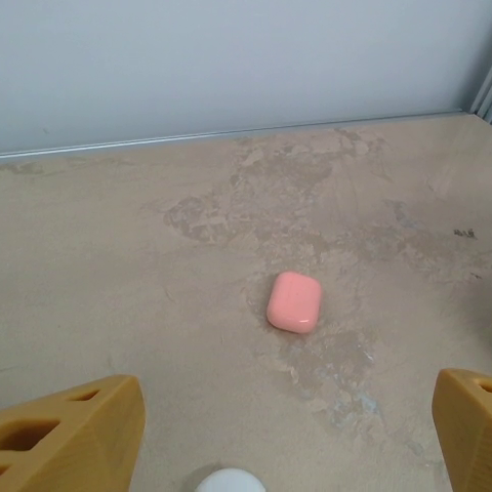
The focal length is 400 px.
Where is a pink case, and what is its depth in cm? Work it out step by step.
Pixel: (293, 306)
Endpoints: (271, 296), (319, 308)
Apparent span = √((319 − 271)² + (308 − 296)²) = 49 px
Physical span ≈ 4.3 cm
Distance from the camera = focal length × physical span ÷ apparent span = 400 × 4.3 ÷ 49 = 35.1 cm
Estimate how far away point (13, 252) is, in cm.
36.2
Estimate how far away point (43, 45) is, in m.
0.482
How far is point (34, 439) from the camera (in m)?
0.070
